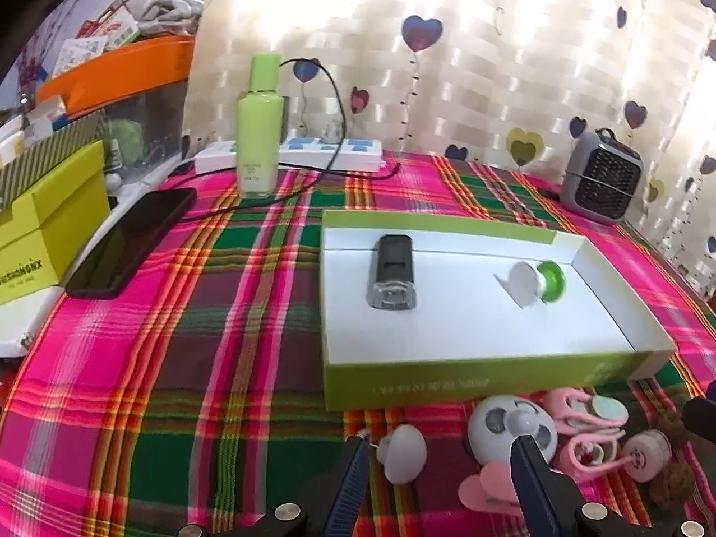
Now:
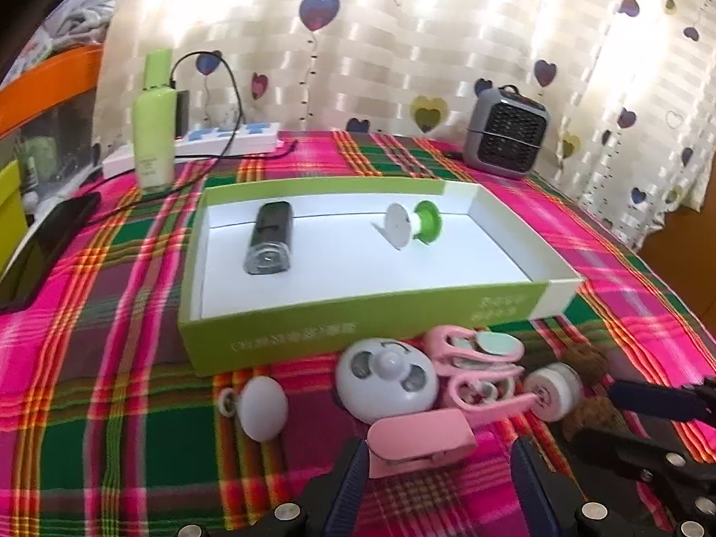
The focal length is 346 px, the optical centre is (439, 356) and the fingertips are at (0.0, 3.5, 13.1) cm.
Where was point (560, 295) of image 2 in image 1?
[657, 361]
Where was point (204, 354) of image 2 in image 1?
[342, 394]
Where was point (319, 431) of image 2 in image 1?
[450, 477]
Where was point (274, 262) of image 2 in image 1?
[399, 299]
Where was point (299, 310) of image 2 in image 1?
[443, 364]
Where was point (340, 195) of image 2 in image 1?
[457, 235]
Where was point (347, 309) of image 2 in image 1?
[486, 367]
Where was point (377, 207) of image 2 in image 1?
[491, 250]
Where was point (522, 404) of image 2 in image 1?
[620, 465]
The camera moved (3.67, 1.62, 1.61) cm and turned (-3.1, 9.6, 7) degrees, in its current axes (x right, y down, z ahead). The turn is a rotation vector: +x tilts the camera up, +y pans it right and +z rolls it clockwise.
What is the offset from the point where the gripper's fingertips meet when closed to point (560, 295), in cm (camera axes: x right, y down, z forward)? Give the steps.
In image 1: (657, 361)
Lens distortion: noticeable, but triangulation still works here
Corrected for the turn = (657, 361) rotated by (3.1, -9.6, -7) degrees = (582, 322)
Parallax in y = 322 − 295 = 27 px
Pixels from centre = 322 − 356 = -34 px
Depth = (focal length × move down − pixels from centre × move ahead) / parallax = (346 × 1.62 − (-34) × 1.61) / 27 = (560.52 − (-54.74)) / 27 = 615.26 / 27 = 22.8 cm
Right of the camera ≈ 8.5 cm
Down from the camera ≈ -4.2 cm
Offset = (right, down, depth) − fingertips = (8.5, -4.2, 22.8) − (0.0, 3.5, 13.1) = (8.5, -7.7, 9.7) cm
Between the fingers? no
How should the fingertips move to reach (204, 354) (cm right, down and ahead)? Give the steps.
In image 1: (342, 394)
Lens distortion: too large to triangulate
Estimated depth ≈ 12.8 cm
Right of the camera ≈ -10.4 cm
Down from the camera ≈ -0.1 cm
Offset = (right, down, depth) − fingertips = (-10.4, -0.1, 12.8) − (0.0, 3.5, 13.1) = (-10.4, -3.6, -0.3) cm
Between the fingers? no
